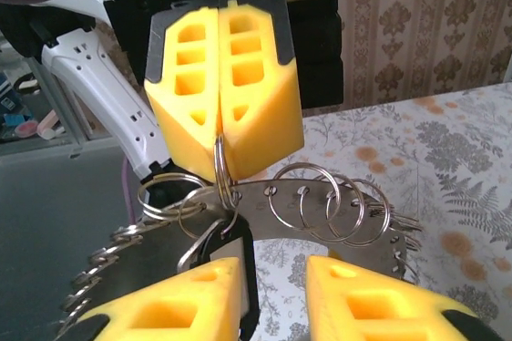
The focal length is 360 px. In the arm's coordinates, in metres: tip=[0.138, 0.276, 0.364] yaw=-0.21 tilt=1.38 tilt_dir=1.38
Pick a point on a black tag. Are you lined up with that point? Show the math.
Black tag: at (215, 251)
Where the gripper would land if lowered straight down: below the image
Offset right in the image ≈ -0.021 m
Offset up in the image ≈ 0.020 m
Image right, in the arm's axes = (cos(yaw), sin(yaw)) = (cos(-0.21), sin(-0.21)) = (0.978, -0.208)
Image up, in the arm's axes = (-sin(yaw), cos(yaw)) = (0.208, 0.978)
Move = offset right · image right + offset up · image up = -0.021 · (0.978, -0.208) + 0.020 · (0.208, 0.978) = (-0.016, 0.024) m
Goal = tip + move = (0.138, 0.276) + (-0.016, 0.024) = (0.122, 0.300) m
Length of the move = √((-0.016)² + 0.024²) = 0.029 m
Lined up (within 0.02 m)? 0.029 ≥ 0.02, so no
